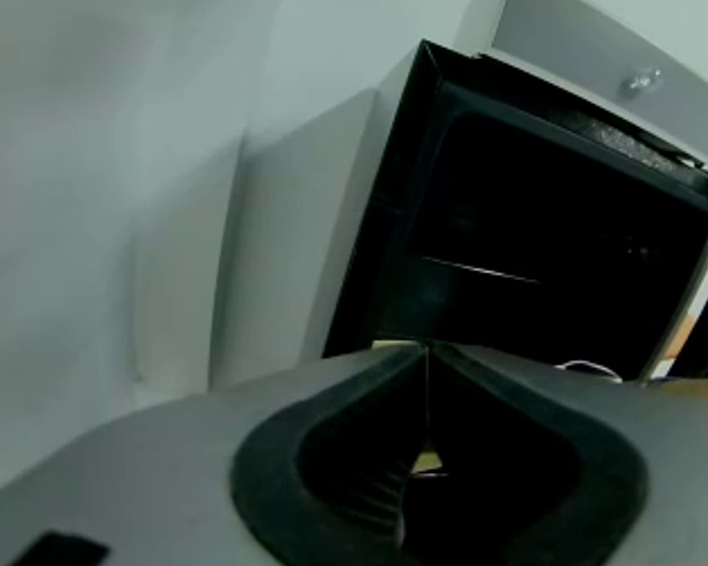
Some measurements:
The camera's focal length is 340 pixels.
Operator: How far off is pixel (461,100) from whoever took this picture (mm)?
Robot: Roughly 177 mm
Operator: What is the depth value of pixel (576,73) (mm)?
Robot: Roughly 159 mm
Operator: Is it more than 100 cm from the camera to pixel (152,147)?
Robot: No
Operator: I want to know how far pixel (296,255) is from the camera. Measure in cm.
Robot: Roughly 58.7 cm
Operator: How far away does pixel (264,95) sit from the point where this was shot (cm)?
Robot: Roughly 45.8 cm
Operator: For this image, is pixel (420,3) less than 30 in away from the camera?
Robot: Yes
